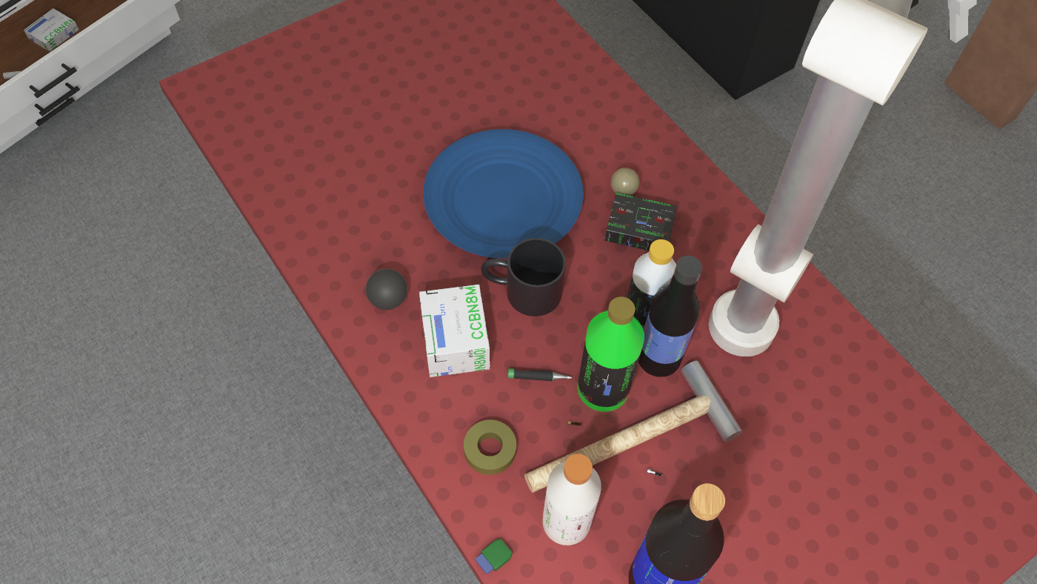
### Please report the distance between the lens and the box @ x=639, y=221. Use meters. No need to be exact. Return JSON.
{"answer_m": 1.4}

### which one is more distant the ball @ x=625, y=181 or the bottle @ x=571, y=500
Return JSON.
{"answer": "ball"}

### Please report the distance between the lens and pixel x=716, y=278. Use meters. No need to be exact. Return JSON.
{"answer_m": 1.4}

### camera to the mug @ x=531, y=270 distance pls
Use meters. No need to be exact. Return JSON.
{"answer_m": 1.4}

### Which of pixel x=824, y=576 and pixel x=1015, y=129 is at the front, depth-wise? Return JSON.
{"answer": "pixel x=824, y=576"}

### From the camera's point of view, is pixel x=267, y=266 or pixel x=546, y=485 farther away? Return JSON.
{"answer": "pixel x=267, y=266"}

### How much farther into the scene does pixel x=741, y=171 lie than pixel x=287, y=107? Use meters. No need to be exact. Return JSON.
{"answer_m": 0.8}

### What is the true 3D distance from the ball @ x=625, y=181 to the bottle @ x=571, y=500? Use meters. No need to be exact. Return JSON.
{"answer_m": 0.5}

